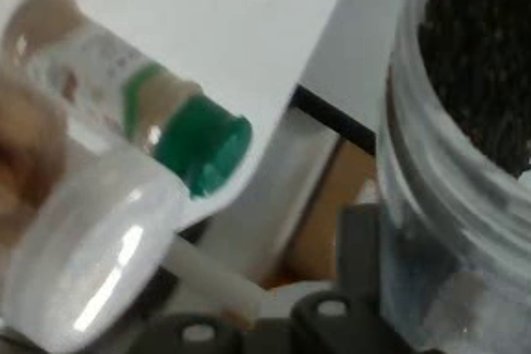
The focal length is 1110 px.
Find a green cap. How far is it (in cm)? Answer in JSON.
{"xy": [203, 144], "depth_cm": 42.7}
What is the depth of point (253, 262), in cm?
131.6
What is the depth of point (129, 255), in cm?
34.8
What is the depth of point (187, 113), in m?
0.430
